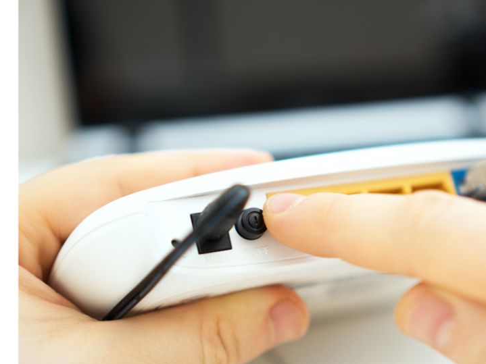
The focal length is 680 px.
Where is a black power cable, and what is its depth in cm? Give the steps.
Position in the image: (200, 231)
Edges: (103, 319), (247, 188)
Apparent size = sqrt((247 - 103)**2 + (319 - 188)**2) = 195 px
Actual size ~ 5.3 cm
Distance = focal length * actual size / apparent size = 680 * 5.3 / 195 = 18.5 cm
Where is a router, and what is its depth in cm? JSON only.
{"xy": [252, 246], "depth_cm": 21.3}
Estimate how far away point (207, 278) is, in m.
0.21
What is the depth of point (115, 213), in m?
0.20
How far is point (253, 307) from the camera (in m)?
0.24
